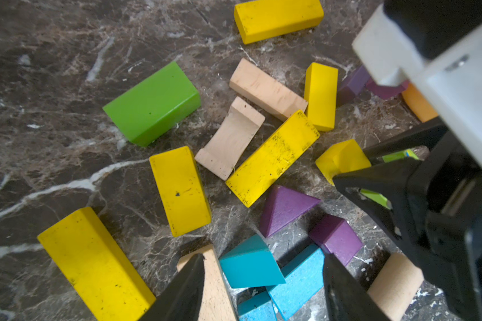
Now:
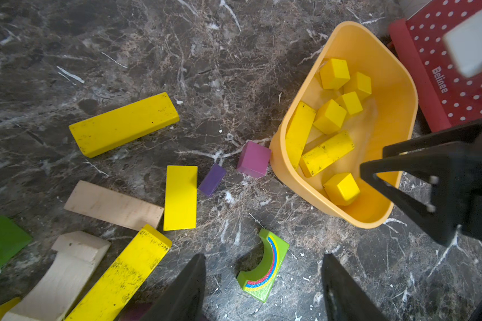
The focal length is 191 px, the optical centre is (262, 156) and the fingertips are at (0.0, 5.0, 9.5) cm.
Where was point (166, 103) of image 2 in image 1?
[314, 0]
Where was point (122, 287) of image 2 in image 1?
[278, 161]
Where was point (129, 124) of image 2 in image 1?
[283, 14]
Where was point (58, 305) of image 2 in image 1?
[227, 161]
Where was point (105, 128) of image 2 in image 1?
[264, 13]
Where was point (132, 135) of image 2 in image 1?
[284, 25]
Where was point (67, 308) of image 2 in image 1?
[233, 165]
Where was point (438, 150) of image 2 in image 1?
out of view
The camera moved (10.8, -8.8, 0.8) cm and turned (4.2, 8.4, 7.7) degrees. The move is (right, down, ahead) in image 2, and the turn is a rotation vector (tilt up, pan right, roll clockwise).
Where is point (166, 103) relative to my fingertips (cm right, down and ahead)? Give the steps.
Match in image 1: (314, 0)
Lens distortion: small
With the camera's turn undone = (314, 0) rotated by (-4.2, -8.4, -7.7) degrees = (264, 22)
Shift in x = 264 - 166 = 98 px
Pixels from centre = 264 - 262 = 2 px
Depth = (focal length * move right - pixels from centre * move ahead) / shift = (191 * 10.8 - 2 * 0.8) / 98 = (2062.8 - 1.6) / 98 = 2061.2 / 98 = 21.0 cm
Right of the camera ≈ -10.6 cm
Down from the camera ≈ -5.5 cm
From the fingertips = (right, down, depth) - fingertips = (-10.6, -5.5, 21.0) - (0.0, 5.0, 9.5) = (-10.6, -10.5, 11.5) cm
Would the fingertips close on that exact spot? no
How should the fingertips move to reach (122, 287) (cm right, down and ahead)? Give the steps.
Match in image 1: (278, 161)
Lens distortion: small
With the camera's turn undone = (278, 161) rotated by (-4.2, -8.4, -7.7) degrees = (251, 175)
Shift in x = 251 - 122 = 129 px
Pixels from centre = 251 - 262 = -11 px
Depth = (focal length * move right - pixels from centre * move ahead) / shift = (191 * 10.8 - (-11) * 0.8) / 129 = (2062.8 - (-8.8)) / 129 = 2071.6 / 129 = 16.1 cm
Right of the camera ≈ -11.9 cm
Down from the camera ≈ 10.5 cm
From the fingertips = (right, down, depth) - fingertips = (-11.9, 10.5, 16.1) - (0.0, 5.0, 9.5) = (-11.9, 5.5, 6.6) cm
Would the fingertips close on that exact spot? no
